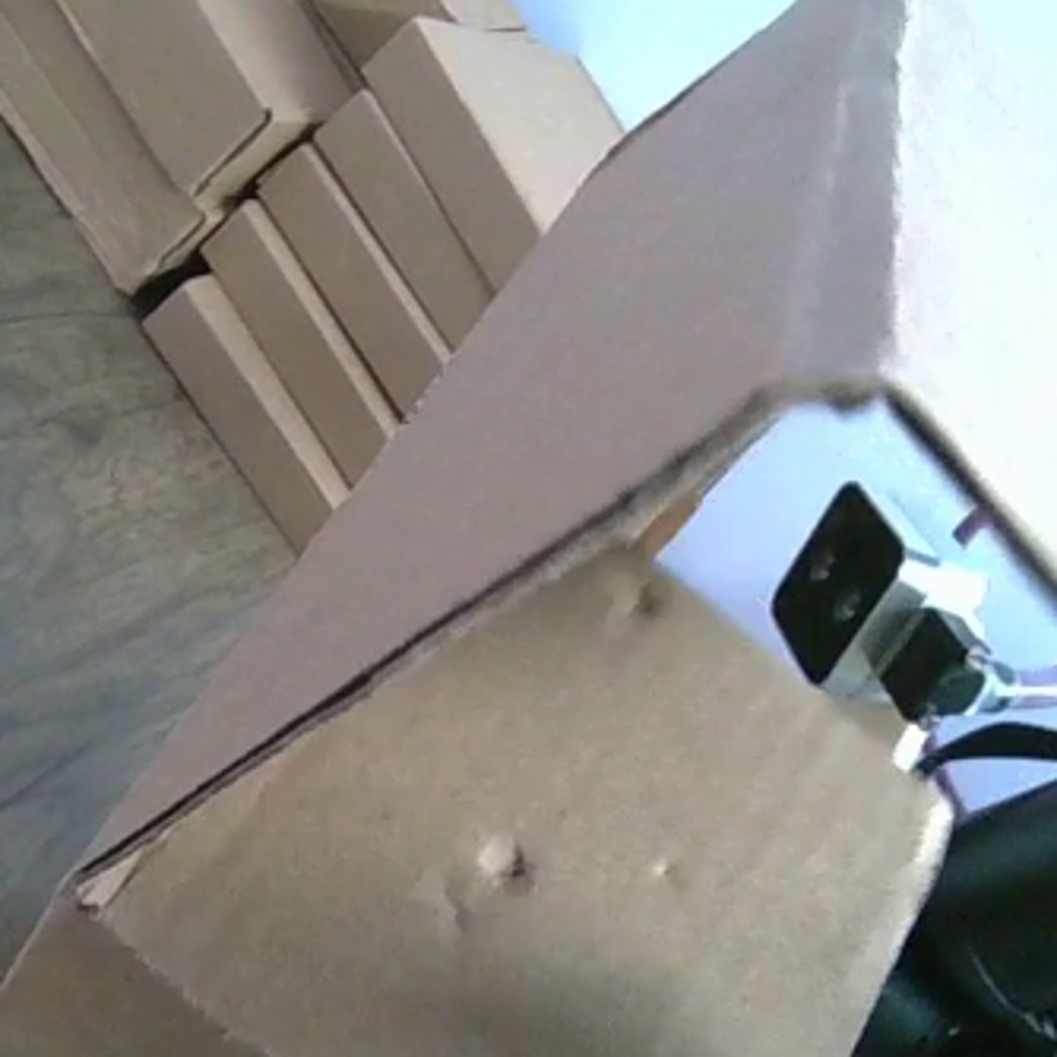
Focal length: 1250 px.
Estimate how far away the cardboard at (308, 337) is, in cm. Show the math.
Physical span: about 3.5 cm
Edge pixels: (270, 362), (336, 319)
Span in pixels = sqrt((336 - 270)^2 + (362 - 319)^2) = 79 px
Distance = focal length * physical span / span in pixels = 1250 * 3.5 / 79 = 55.4 cm
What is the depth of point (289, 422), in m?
0.544
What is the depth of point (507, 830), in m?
0.146
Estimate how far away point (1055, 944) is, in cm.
32.3
